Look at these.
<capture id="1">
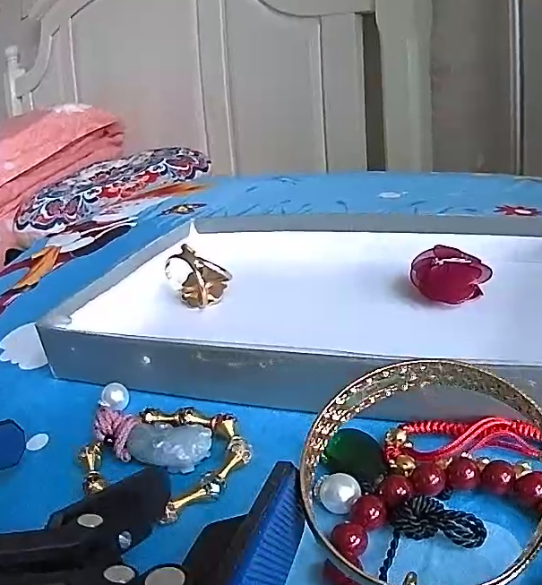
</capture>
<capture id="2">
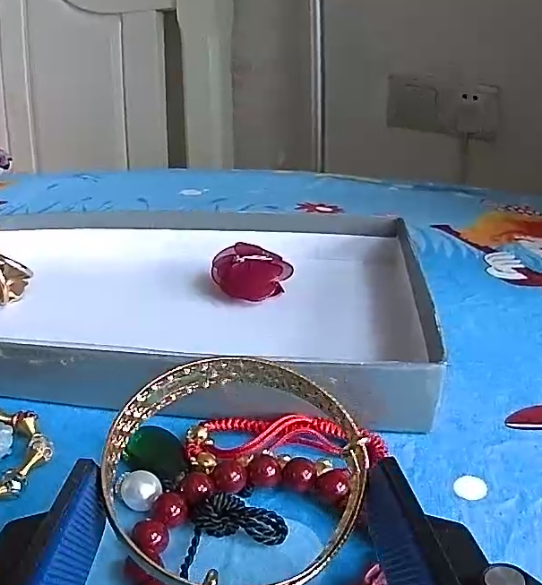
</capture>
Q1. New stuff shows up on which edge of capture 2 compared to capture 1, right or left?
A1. Right

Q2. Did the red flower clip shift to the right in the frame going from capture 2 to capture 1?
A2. Yes

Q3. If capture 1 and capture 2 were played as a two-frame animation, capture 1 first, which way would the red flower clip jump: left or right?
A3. Left

